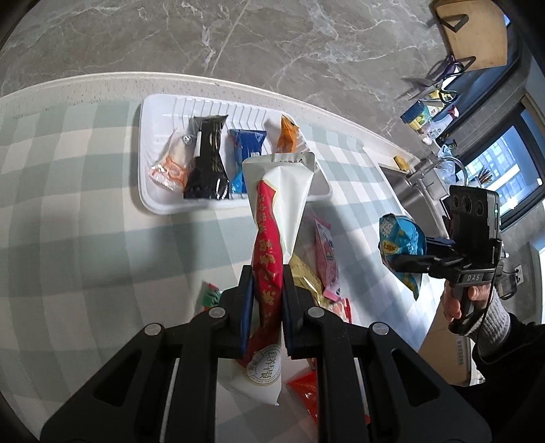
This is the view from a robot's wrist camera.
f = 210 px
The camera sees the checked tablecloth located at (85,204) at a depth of 6 inches.
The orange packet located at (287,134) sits 13 inches from the camera.
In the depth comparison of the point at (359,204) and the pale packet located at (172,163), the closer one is the pale packet located at (172,163).
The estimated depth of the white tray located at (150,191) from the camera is 8 inches.
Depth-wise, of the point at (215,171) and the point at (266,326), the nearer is the point at (266,326).
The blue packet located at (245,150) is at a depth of 11 inches.
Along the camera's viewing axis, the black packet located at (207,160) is 9 inches out.
